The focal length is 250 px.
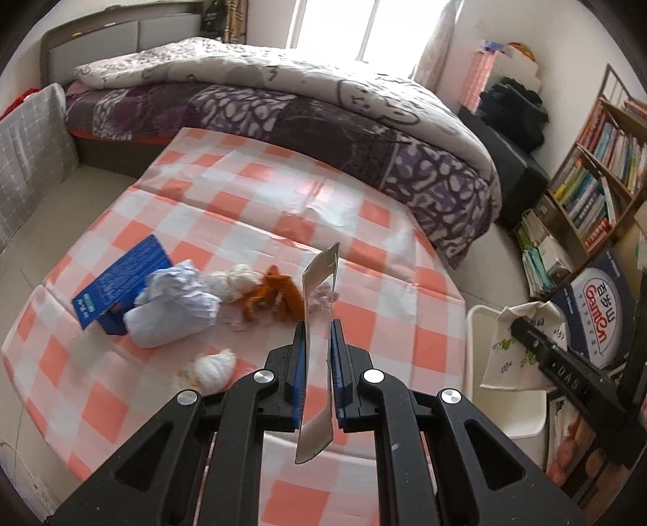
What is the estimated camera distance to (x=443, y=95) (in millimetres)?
1734

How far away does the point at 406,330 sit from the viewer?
0.31 m

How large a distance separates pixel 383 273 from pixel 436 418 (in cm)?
30.4

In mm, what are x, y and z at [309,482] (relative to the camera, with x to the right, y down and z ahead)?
(-8, 213, 180)

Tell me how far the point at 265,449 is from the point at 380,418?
202 millimetres

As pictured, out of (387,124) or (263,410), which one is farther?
(387,124)

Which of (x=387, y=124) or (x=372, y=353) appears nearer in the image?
(x=372, y=353)

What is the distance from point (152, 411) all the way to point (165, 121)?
69.7 centimetres

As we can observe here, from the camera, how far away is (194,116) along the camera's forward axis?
0.50m

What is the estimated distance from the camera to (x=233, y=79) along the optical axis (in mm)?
521

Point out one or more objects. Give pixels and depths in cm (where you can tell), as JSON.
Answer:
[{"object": "white bin", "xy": [472, 365], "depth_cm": 28.7}, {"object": "bookshelf", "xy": [595, 181]}, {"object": "blue box", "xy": [122, 279], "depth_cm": 22.5}, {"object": "flat white card", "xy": [317, 268], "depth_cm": 14.1}, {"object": "bed", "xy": [283, 101], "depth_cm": 49.7}, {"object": "checked cloth", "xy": [242, 194], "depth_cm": 38.3}]

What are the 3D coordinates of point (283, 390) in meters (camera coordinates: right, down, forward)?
(-0.011, 0.040, 0.073)

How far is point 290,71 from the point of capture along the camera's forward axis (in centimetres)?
49.2

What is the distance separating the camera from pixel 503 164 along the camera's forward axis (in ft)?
3.30

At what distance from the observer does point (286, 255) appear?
340 mm

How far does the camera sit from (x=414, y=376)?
0.27m

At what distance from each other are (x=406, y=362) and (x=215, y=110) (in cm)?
65.9

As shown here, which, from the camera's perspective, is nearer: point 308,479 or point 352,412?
point 352,412
